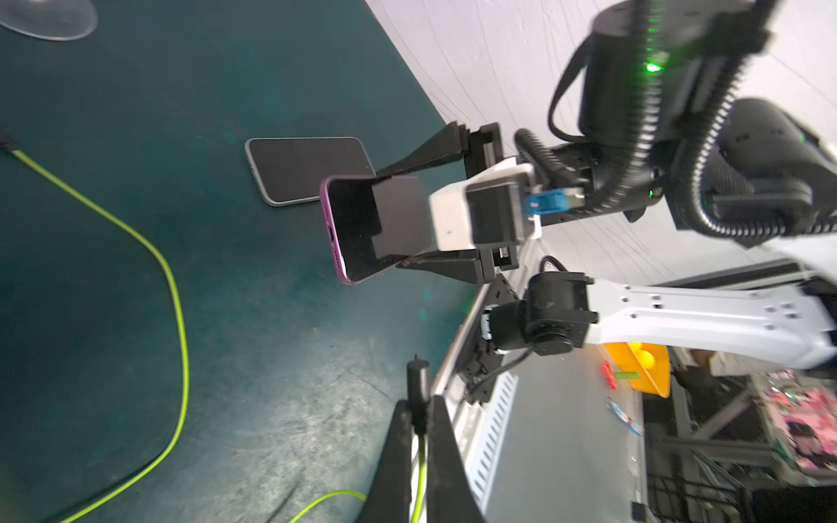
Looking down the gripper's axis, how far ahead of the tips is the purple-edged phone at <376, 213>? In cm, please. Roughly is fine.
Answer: ~18 cm.
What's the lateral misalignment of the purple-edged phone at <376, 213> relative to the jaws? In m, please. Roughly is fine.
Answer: 0.03 m left.
